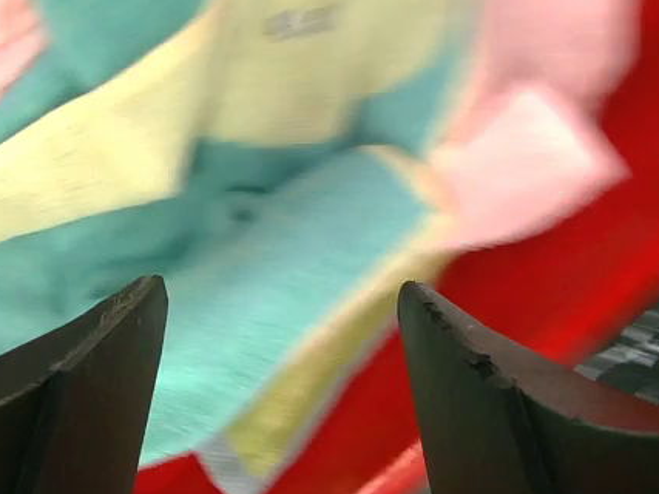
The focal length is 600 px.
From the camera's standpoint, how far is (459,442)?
4.14 inches

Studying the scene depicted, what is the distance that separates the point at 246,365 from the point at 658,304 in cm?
21.5

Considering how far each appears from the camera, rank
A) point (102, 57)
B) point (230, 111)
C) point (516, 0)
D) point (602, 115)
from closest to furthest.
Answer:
point (102, 57), point (230, 111), point (516, 0), point (602, 115)

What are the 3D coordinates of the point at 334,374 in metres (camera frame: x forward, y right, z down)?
(0.265, 0.002, 0.055)

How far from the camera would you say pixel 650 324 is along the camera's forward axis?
0.316 metres

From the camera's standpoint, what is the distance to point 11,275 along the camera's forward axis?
199 millimetres

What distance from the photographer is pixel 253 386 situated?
23.4 centimetres

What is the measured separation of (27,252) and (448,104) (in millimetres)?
155

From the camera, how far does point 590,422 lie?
71mm

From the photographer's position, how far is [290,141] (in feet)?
0.693

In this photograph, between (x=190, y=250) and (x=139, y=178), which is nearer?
(x=139, y=178)

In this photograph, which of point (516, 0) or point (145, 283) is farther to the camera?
point (516, 0)

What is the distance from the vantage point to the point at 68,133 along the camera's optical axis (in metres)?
0.180

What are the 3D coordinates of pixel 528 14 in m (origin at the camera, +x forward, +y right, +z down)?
(0.227, 0.075, -0.087)

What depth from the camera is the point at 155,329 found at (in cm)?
14.0

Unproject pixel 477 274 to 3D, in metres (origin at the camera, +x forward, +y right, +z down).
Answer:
(0.253, 0.061, 0.011)

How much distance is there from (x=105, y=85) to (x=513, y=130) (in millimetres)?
146

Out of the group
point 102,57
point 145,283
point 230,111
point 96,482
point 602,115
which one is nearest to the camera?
point 96,482

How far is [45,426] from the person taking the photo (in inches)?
3.05

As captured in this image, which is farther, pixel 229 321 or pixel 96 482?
pixel 229 321

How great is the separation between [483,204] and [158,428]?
15.0cm

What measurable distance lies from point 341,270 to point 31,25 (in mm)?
133
